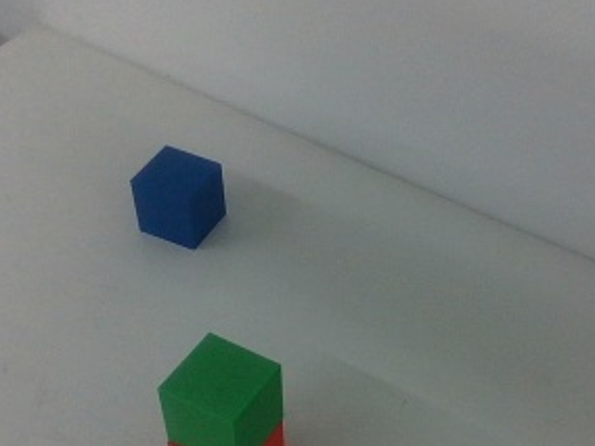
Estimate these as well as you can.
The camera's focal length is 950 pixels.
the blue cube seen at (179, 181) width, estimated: 75 mm
